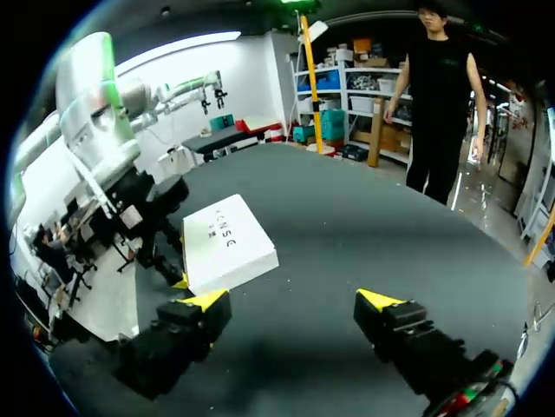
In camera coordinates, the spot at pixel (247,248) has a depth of 272 millimeters.
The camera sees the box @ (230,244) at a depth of 283 millimeters.
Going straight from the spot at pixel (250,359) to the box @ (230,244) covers 178 millimeters.
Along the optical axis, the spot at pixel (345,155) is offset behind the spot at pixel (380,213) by 2104 millimeters.
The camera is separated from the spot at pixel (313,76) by 897 millimeters.
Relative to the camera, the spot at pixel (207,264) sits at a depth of 254 millimeters.
